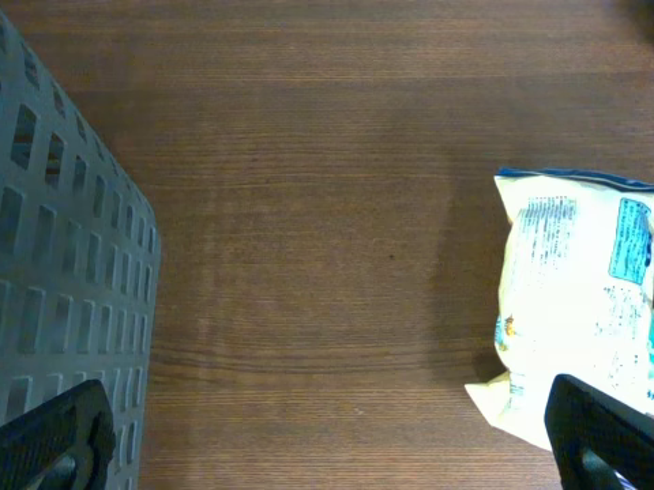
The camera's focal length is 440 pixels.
<question>Along the direction of approach, how far does the grey perforated basket at pixel (x=27, y=240) lie ahead of the tips, in inches? Reply in plain English.</question>
<answer>The fingertips would draw level with the grey perforated basket at pixel (x=27, y=240) after a forward move of 3.7 inches.</answer>
<question>By how much, and which way, is the grey perforated basket at pixel (x=27, y=240) off to the side of the gripper, in inches? Reply in plain English.</question>
<answer>Relative to the jaws, the side-to-side position of the grey perforated basket at pixel (x=27, y=240) is 5.0 inches to the left.</answer>
